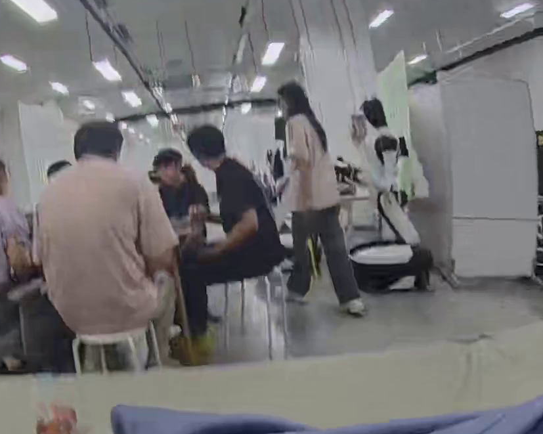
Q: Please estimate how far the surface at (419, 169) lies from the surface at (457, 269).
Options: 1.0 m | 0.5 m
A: 1.0 m
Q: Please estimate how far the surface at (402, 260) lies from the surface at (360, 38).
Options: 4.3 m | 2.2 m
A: 4.3 m
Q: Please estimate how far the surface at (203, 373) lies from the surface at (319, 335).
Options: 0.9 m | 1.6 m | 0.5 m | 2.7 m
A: 1.6 m
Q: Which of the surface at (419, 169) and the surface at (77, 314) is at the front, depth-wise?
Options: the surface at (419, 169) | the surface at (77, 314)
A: the surface at (77, 314)
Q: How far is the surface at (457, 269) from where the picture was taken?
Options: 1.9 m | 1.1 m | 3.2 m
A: 3.2 m
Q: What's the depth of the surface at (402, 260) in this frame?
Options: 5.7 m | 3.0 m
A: 3.0 m
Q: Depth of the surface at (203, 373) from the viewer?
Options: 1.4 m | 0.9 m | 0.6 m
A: 0.9 m
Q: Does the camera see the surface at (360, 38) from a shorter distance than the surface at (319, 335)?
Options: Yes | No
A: No
